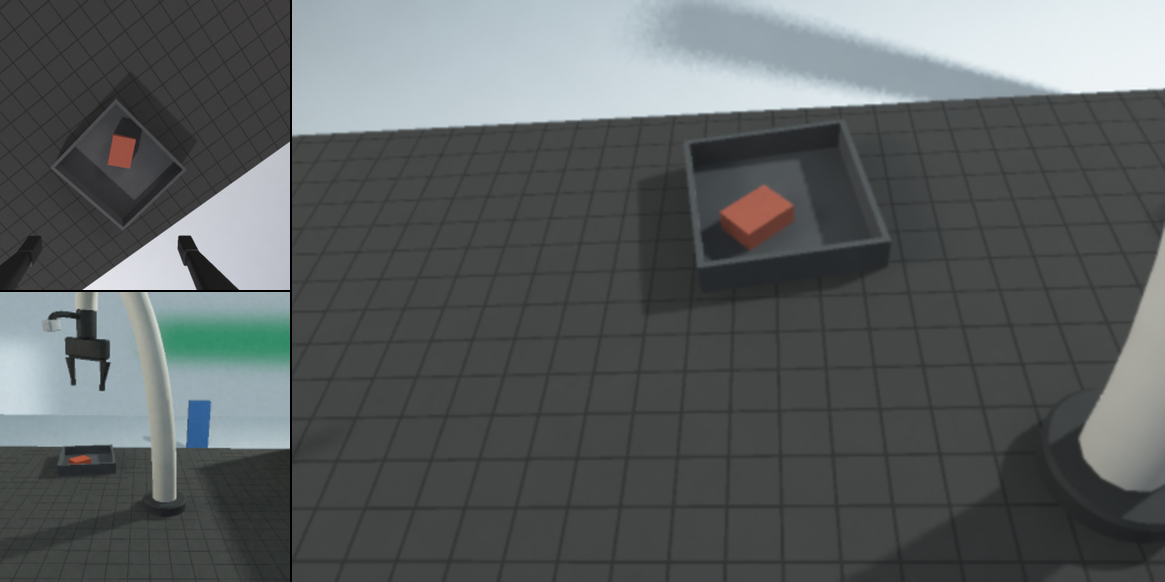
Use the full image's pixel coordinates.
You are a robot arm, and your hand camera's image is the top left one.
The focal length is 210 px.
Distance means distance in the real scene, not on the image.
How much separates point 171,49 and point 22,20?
0.225m

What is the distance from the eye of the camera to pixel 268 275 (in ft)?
5.086

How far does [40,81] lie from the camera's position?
31.1 cm

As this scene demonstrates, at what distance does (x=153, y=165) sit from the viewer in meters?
0.357

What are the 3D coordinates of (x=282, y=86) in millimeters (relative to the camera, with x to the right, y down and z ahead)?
(224, -96, 366)

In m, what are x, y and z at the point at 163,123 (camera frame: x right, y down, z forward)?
(0.030, -0.036, 0.350)

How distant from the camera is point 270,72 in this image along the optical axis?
1.178 feet

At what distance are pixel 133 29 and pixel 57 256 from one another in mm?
404

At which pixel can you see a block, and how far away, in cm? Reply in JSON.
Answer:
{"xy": [122, 151], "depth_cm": 32.7}

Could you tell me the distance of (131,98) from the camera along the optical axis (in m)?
0.335

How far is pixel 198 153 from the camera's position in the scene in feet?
1.206

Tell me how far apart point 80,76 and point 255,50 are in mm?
278

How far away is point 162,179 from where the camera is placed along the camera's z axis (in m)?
0.364

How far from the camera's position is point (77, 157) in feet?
1.106

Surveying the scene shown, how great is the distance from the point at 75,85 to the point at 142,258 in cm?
137.2

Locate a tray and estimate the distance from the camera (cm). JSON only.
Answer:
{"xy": [114, 182], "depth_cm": 35.3}
